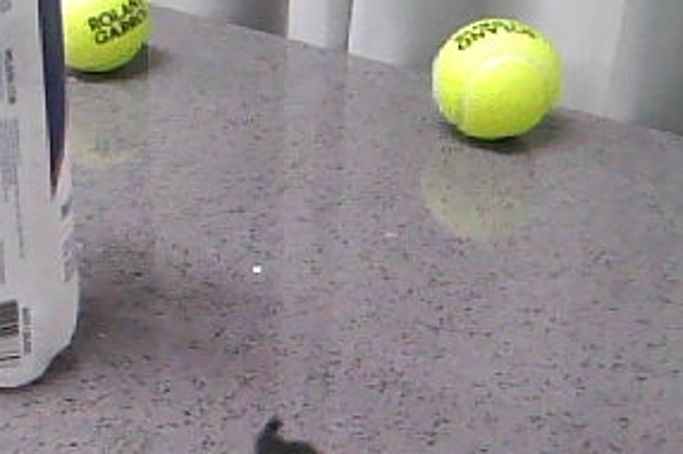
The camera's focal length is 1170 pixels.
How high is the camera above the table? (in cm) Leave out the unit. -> 29.0
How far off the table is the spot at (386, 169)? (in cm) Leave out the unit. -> 0.0
